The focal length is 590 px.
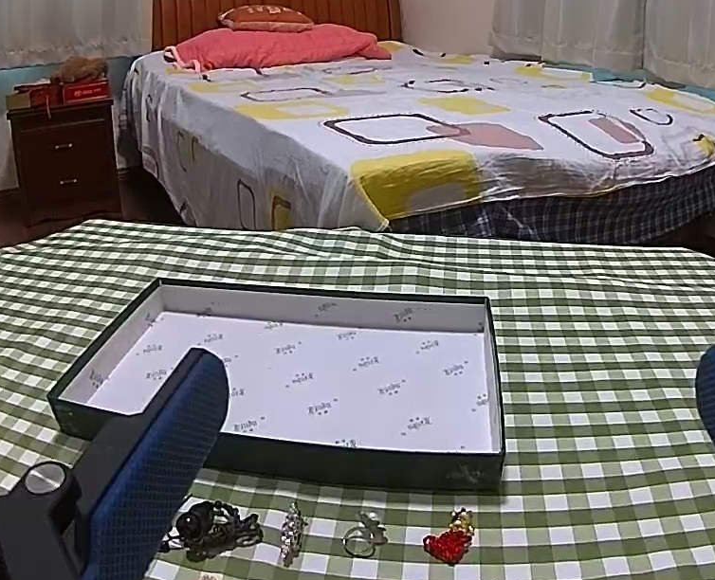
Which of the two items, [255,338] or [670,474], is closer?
[670,474]

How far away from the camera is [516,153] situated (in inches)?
36.73

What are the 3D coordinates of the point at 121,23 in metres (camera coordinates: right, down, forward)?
(-1.102, -1.123, 2.247)

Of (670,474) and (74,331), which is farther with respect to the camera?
(74,331)

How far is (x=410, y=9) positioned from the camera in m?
2.885

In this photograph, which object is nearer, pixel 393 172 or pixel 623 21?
pixel 393 172

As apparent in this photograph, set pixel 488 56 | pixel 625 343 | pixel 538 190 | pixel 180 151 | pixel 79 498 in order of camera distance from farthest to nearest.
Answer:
pixel 488 56 > pixel 180 151 > pixel 538 190 > pixel 625 343 > pixel 79 498

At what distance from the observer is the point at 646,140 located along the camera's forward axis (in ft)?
3.915

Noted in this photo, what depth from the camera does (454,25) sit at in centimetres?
262.1

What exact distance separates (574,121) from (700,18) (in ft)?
2.675

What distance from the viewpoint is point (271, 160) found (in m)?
1.016

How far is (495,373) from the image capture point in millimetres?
420

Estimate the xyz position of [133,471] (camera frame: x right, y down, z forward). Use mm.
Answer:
(-36, 29, 84)

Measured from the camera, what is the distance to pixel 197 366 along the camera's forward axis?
4.33 inches

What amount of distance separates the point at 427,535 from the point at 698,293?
1.438ft

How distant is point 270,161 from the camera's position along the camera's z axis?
3.358ft

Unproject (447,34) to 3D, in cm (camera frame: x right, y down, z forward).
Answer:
(43.0, -128.1, 269.7)

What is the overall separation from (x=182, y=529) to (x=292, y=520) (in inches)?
2.67

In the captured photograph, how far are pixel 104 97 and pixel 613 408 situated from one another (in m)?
2.259

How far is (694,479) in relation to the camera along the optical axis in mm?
334

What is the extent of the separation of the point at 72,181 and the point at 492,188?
1905 mm

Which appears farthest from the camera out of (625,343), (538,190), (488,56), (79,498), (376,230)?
(488,56)

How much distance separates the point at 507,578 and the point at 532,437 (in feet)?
0.427
